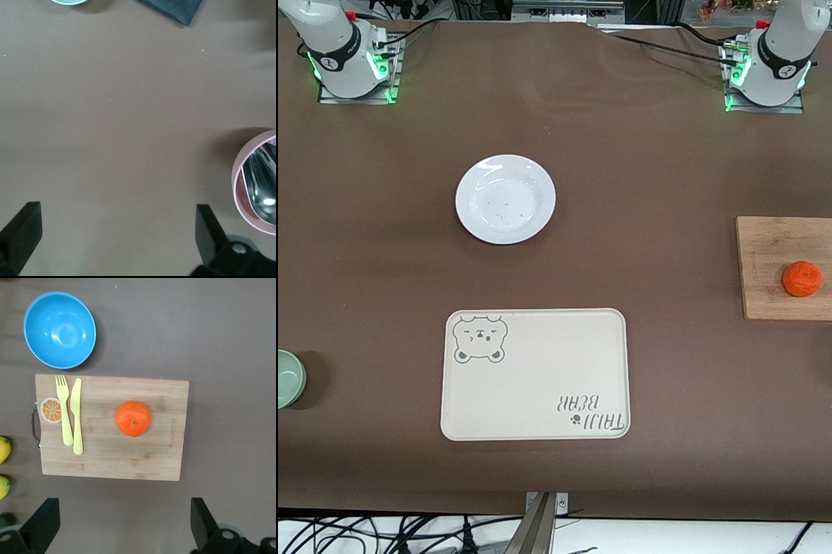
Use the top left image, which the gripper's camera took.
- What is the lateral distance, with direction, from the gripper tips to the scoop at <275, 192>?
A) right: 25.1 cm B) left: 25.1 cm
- A
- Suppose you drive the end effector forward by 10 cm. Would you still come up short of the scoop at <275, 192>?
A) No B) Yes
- B
